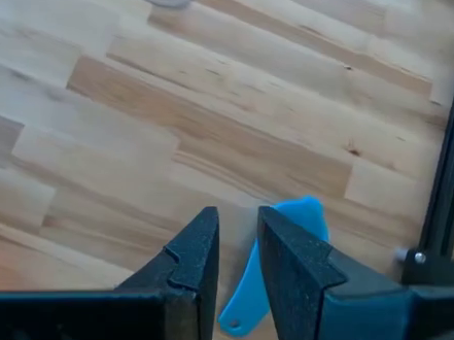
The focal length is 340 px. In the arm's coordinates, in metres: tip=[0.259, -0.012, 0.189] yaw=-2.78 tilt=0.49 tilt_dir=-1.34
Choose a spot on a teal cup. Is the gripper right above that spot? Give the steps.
Teal cup: at (249, 298)
Spot straight below the gripper: (205, 211)
Error right in the image ~ 0.037 m
Error up in the image ~ -0.074 m
Image right, in the arm's axes = (cos(yaw), sin(yaw)) = (cos(-2.78), sin(-2.78)) = (-0.935, -0.354)
Image up, in the arm's axes = (-sin(yaw), cos(yaw)) = (0.354, -0.935)
Move = error right * image right + error up * image up = 0.037 * (-0.935, -0.354) + (-0.074) * (0.354, -0.935) = (-0.061, 0.056) m
Target = tip + move = (0.259, -0.012) + (-0.061, 0.056) = (0.198, 0.044) m
Length of the move = sqrt((-0.061)**2 + 0.056**2) = 0.083 m
Lined up (within 0.02 m)? 0.083 >= 0.02, so no
